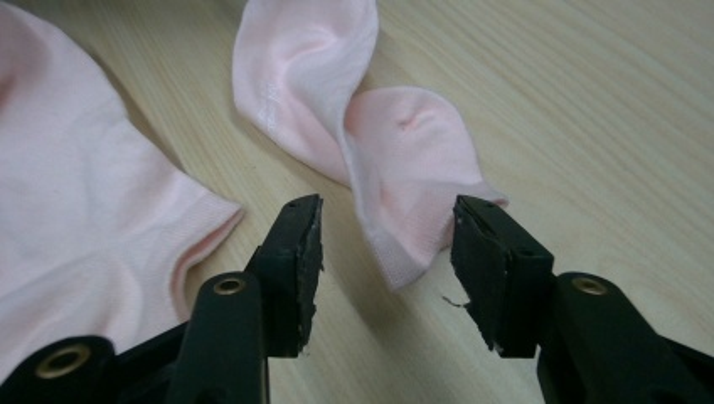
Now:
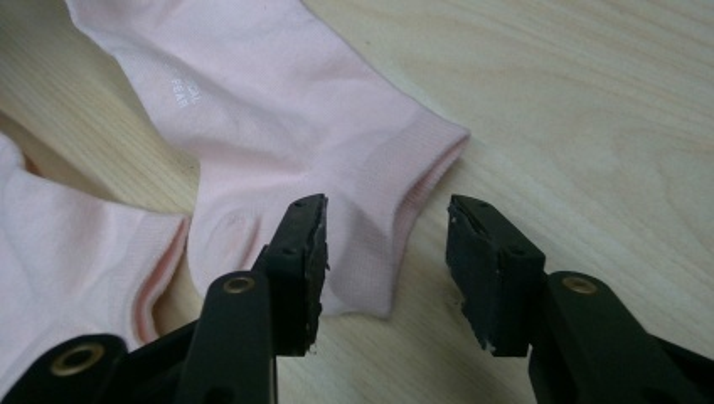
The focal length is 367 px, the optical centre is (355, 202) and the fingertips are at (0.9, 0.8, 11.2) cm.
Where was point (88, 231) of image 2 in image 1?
[155, 188]
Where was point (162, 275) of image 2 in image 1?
[206, 247]
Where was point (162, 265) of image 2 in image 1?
[209, 238]
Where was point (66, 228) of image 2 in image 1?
[140, 178]
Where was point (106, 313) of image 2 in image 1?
[145, 261]
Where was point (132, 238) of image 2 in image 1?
[190, 207]
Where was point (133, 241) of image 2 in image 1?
[191, 210]
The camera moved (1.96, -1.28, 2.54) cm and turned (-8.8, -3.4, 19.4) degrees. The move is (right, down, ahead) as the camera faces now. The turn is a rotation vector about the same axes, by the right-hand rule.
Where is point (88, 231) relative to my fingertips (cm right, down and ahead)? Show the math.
In image 1: (155, 188)
Lens distortion: small
Without the rotation = (155, 188) rotated by (8.8, 3.4, -19.4) degrees = (179, 196)
Parallax in x = 179 - 88 = 91 px
Pixels from centre = 179 - 355 = -176 px
Depth = (focal length * move right - pixels from centre * move ahead) / parallax = (367 * 1.96 - (-176) * 2.54) / 91 = (719.32 - (-447.04)) / 91 = 1166.36 / 91 = 12.8 cm
Right of the camera = (x - centre x) * depth / focal length = (88 - 355) * 12.8 / 367 = -9.3 cm
Down from the camera = (y - centre y) * depth / focal length = (231 - 202) * 12.8 / 367 = 1.0 cm
From the fingertips = (right, down, depth) - fingertips = (-9.3, 1.0, 12.8) - (0.9, 0.8, 11.2) = (-10.2, 0.2, 1.6) cm
Would closing now pinch that exact spot? no
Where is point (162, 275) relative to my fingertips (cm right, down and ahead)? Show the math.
In image 1: (206, 247)
Lens distortion: small
Without the rotation = (206, 247) rotated by (8.8, 3.4, -19.4) degrees = (246, 233)
Parallax in x = 246 - 162 = 84 px
Pixels from centre = 246 - 355 = -109 px
Depth = (focal length * move right - pixels from centre * move ahead) / parallax = (367 * 1.96 - (-109) * 2.54) / 84 = (719.32 - (-276.86)) / 84 = 996.18 / 84 = 11.9 cm
Right of the camera = (x - centre x) * depth / focal length = (162 - 355) * 11.9 / 367 = -6.3 cm
Down from the camera = (y - centre y) * depth / focal length = (275 - 202) * 11.9 / 367 = 2.4 cm
From the fingertips = (right, down, depth) - fingertips = (-6.3, 2.4, 11.9) - (0.9, 0.8, 11.2) = (-7.2, 1.6, 0.7) cm
Would closing now pinch that exact spot? no
